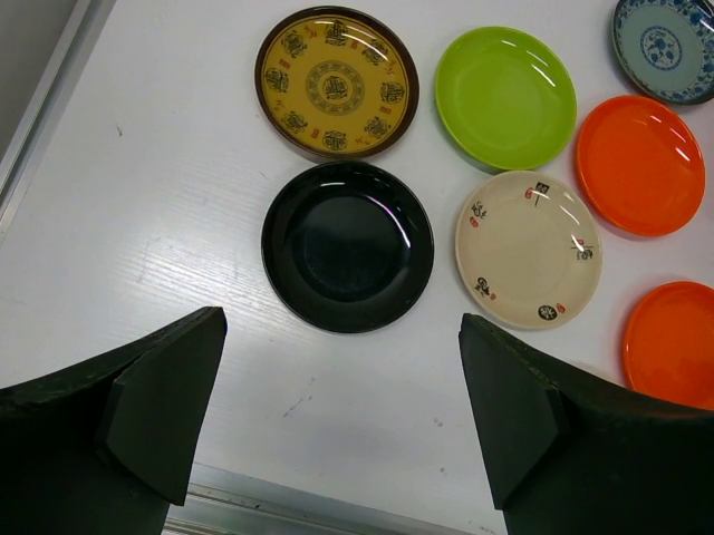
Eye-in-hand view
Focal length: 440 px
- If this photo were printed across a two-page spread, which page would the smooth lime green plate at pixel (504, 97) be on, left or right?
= right
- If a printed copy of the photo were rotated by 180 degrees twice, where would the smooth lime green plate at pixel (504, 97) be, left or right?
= right
